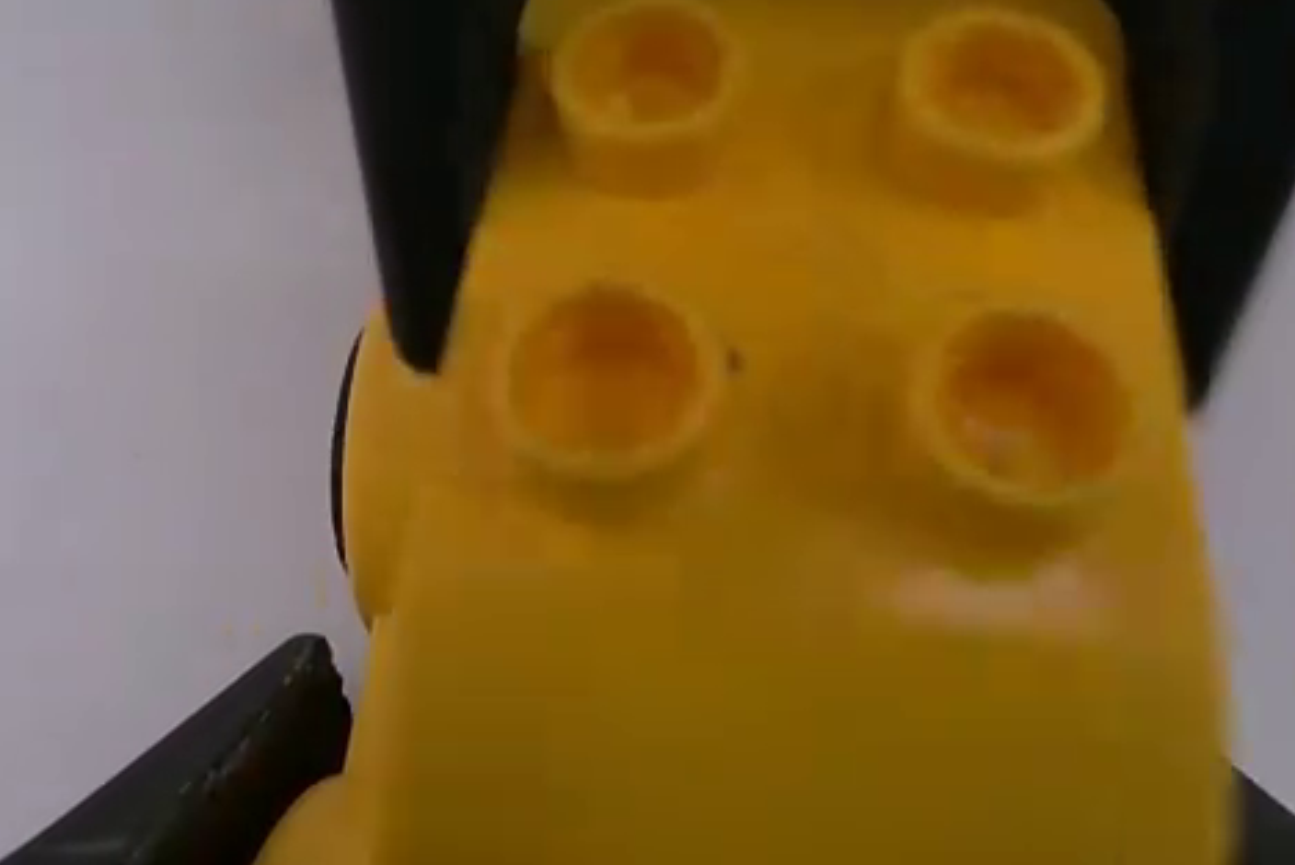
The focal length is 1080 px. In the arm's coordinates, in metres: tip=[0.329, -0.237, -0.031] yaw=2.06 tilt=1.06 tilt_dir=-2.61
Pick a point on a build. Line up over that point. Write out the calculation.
Build: at (815, 435)
Spot straight below the gripper: (664, 700)
Gap right in the picture ≈ 0.011 m
Gap up in the picture ≈ -0.003 m
Picture right, in the arm's axes = (cos(yaw), sin(yaw)) = (cos(2.06), sin(2.06)) = (-0.470, 0.883)
Picture up, in the arm's axes = (-sin(yaw), cos(yaw)) = (-0.883, -0.470)
Move = gap right × picture right + gap up × picture up = 0.011 × (-0.470, 0.883) + (-0.003) × (-0.883, -0.470) = (-0.003, 0.011) m
Goal = tip + move = (0.329, -0.237) + (-0.003, 0.011) = (0.326, -0.226) m
Distance to move = √((-0.003)² + 0.011²) = 0.011 m
Lined up already (within 0.02 m)? 0.011 < 0.02, so yes
